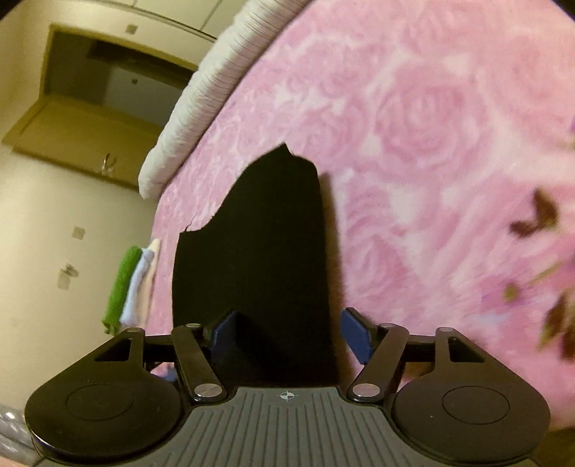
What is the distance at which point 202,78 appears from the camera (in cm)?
65.8

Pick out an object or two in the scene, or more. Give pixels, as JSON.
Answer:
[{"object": "garment", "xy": [252, 252]}]

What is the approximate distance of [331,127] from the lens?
10.41 inches

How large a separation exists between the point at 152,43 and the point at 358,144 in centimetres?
233.7

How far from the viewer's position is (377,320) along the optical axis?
0.509 ft

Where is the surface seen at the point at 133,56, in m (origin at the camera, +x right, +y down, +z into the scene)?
(-2.056, -2.549, 2.436)

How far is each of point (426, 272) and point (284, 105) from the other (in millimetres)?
358

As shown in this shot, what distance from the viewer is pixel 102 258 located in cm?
160.7

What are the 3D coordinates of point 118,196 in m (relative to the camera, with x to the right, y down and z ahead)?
(-1.415, -0.429, 1.882)

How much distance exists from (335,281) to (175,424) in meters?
0.163

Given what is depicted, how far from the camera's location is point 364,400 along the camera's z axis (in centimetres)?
5.2

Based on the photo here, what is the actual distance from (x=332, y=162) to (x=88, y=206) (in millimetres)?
2161

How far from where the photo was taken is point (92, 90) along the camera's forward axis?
8.182ft

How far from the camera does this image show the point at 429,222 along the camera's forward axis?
144 millimetres

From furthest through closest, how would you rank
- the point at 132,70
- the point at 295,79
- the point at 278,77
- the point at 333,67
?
the point at 132,70 → the point at 278,77 → the point at 295,79 → the point at 333,67

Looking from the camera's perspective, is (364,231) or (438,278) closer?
(438,278)

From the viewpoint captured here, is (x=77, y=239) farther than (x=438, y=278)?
Yes

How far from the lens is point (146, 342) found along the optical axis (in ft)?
0.259
